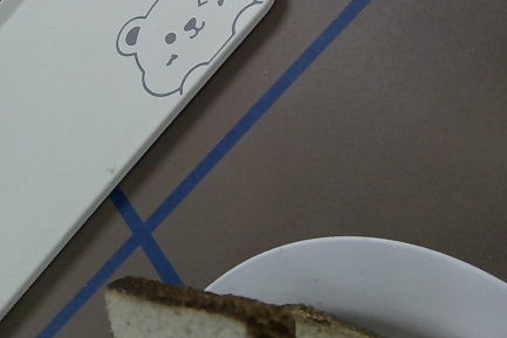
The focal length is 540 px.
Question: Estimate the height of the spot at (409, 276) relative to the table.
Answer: 0.037 m

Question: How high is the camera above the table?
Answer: 0.283 m

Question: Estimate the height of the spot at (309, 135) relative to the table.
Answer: 0.000 m

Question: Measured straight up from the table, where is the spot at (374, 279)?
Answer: 0.035 m

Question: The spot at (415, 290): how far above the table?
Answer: 0.034 m

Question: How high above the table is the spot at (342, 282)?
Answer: 0.034 m

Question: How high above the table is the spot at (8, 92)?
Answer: 0.000 m

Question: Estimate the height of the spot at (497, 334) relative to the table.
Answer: 0.034 m

